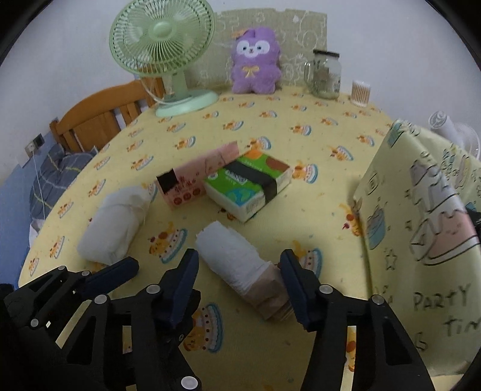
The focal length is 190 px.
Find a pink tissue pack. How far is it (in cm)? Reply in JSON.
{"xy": [195, 180], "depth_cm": 17.8}
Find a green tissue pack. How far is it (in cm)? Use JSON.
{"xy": [249, 186], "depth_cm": 15.9}
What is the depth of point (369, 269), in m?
0.119
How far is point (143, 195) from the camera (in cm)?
16.6
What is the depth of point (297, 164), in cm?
21.3
